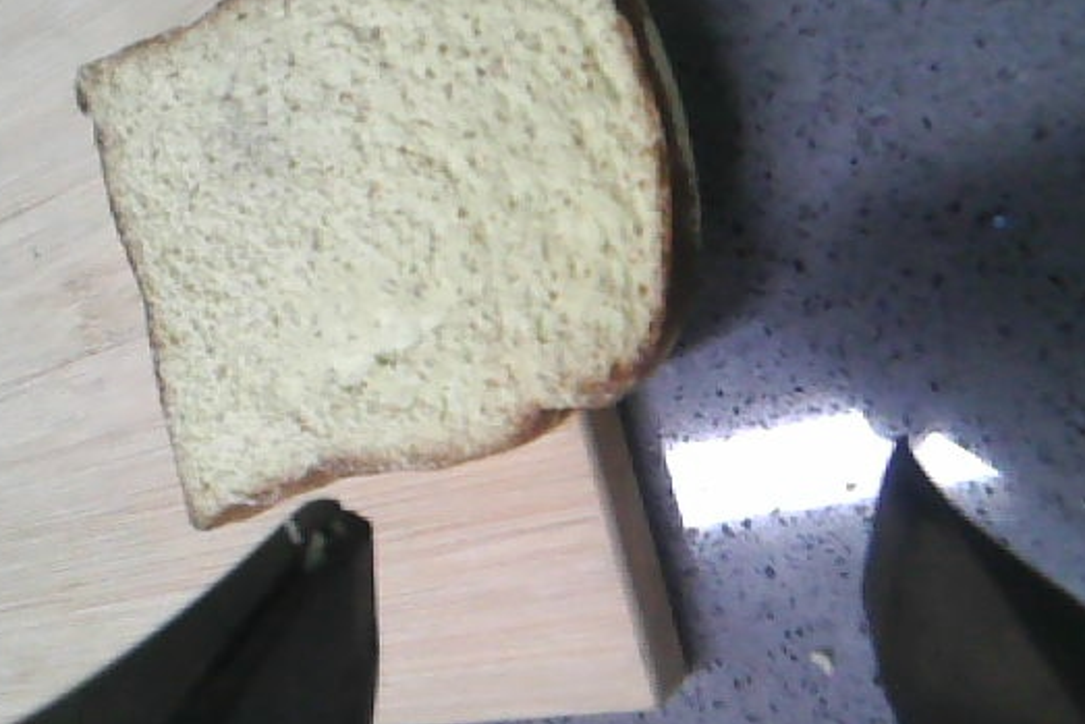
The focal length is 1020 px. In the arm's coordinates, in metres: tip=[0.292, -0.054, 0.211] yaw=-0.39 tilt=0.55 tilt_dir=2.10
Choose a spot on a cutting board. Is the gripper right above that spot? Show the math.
Cutting board: at (523, 606)
Going straight down, the gripper lands at: (838, 423)
Offset right in the image: about -0.067 m
Offset up in the image: about -0.042 m
Image right, in the arm's axes = (cos(yaw), sin(yaw)) = (cos(-0.39), sin(-0.39)) = (0.925, -0.380)
Image up, in the arm's axes = (-sin(yaw), cos(yaw)) = (0.380, 0.925)
Move = offset right * image right + offset up * image up = -0.067 * (0.925, -0.380) + (-0.042) * (0.380, 0.925) = (-0.078, -0.013) m
New position = tip + move = (0.292, -0.054) + (-0.078, -0.013) = (0.214, -0.067) m
Distance to move = sqrt((-0.078)^2 + (-0.013)^2) = 0.079 m
Lined up (within 0.02 m)? 0.079 >= 0.02, so no
